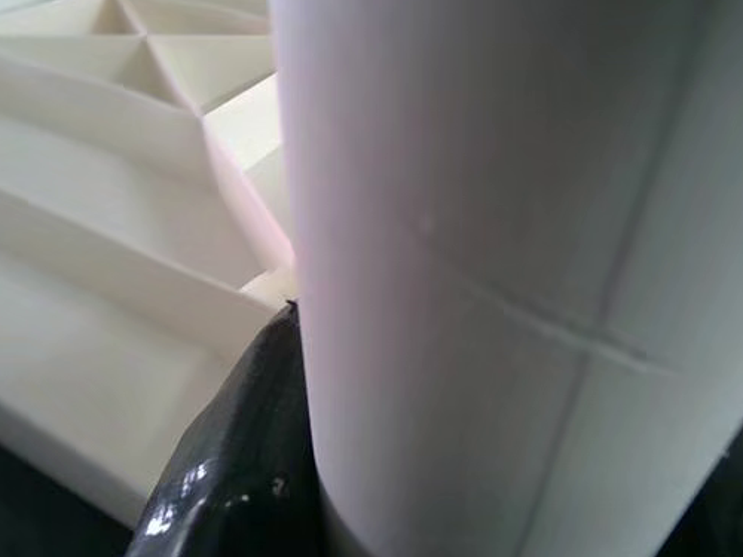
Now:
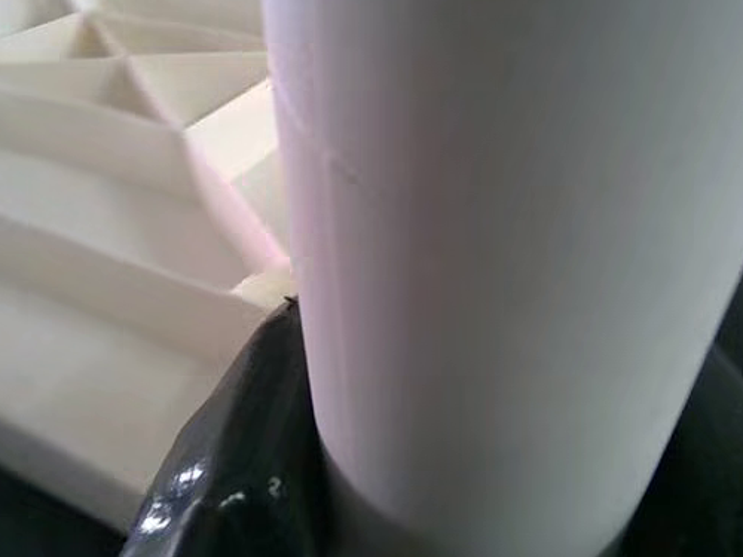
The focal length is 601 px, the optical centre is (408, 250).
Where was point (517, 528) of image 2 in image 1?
out of view
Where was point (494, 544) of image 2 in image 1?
out of view
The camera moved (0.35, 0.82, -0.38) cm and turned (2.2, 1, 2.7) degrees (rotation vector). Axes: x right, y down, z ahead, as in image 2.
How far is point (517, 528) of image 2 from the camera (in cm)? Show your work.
Match in image 1: out of view, so can't triangulate
Depth ≈ 5.6 cm
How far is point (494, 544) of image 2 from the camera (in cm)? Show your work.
Match in image 1: out of view, so can't triangulate
Depth ≈ 5.7 cm
